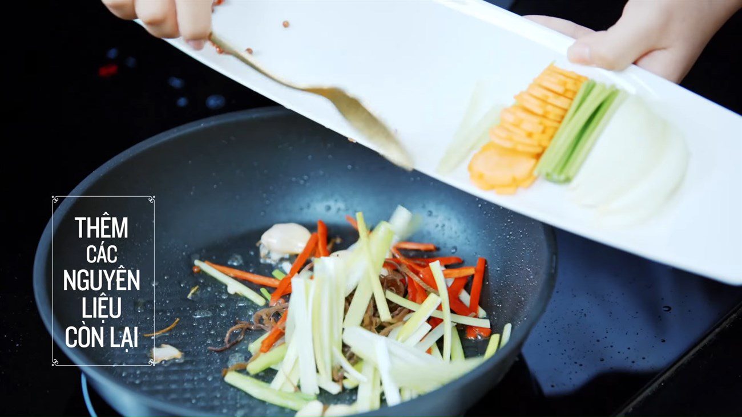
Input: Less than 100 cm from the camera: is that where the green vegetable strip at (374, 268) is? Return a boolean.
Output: True
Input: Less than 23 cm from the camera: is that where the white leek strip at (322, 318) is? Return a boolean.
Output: False
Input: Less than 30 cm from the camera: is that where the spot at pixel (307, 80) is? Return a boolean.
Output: False
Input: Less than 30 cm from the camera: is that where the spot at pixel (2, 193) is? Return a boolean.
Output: False
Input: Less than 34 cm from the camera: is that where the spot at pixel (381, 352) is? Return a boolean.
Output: False
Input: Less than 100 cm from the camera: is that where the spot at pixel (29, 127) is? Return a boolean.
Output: True
